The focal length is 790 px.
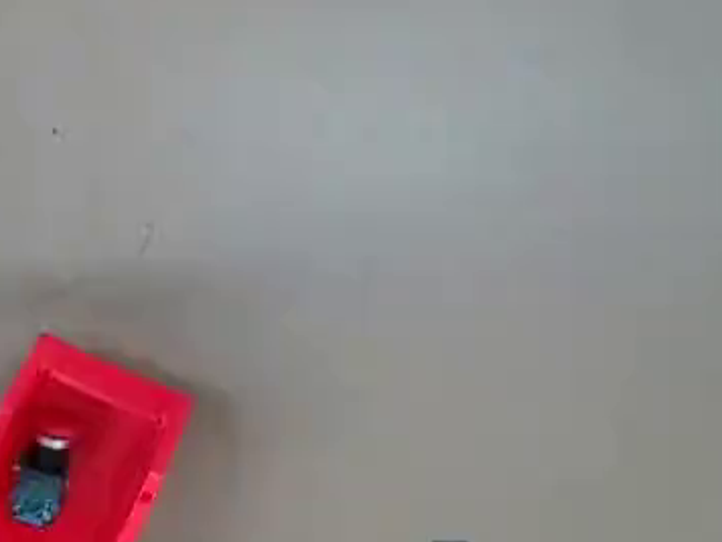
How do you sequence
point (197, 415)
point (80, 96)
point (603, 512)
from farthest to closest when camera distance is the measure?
point (603, 512), point (197, 415), point (80, 96)

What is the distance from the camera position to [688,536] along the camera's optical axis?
620 millimetres

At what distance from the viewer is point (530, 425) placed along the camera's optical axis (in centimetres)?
59.4

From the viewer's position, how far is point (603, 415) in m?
0.60

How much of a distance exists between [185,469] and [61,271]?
17.0cm

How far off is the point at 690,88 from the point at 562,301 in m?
0.17

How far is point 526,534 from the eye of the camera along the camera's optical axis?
23.70 inches

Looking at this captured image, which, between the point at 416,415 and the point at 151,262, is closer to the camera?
the point at 151,262

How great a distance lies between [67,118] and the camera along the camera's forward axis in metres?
0.53

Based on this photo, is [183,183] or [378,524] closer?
[183,183]

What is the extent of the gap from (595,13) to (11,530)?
1.814 ft

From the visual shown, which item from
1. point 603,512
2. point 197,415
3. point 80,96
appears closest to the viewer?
point 80,96

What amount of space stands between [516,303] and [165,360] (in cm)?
25.5

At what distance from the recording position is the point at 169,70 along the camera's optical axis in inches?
20.94

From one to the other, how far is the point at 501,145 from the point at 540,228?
0.214ft

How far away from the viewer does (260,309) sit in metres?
0.56

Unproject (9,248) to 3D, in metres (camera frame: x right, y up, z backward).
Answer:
(-0.248, 0.016, -0.527)

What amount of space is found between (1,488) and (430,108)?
40.6cm

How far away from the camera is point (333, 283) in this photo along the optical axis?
1.847 ft

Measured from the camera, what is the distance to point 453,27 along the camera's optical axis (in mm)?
557

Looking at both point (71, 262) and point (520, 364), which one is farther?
point (520, 364)

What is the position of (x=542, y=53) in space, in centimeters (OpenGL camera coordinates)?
(12.4, 15.1, -56.8)

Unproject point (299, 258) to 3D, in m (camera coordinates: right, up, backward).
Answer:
(-0.045, 0.009, -0.558)
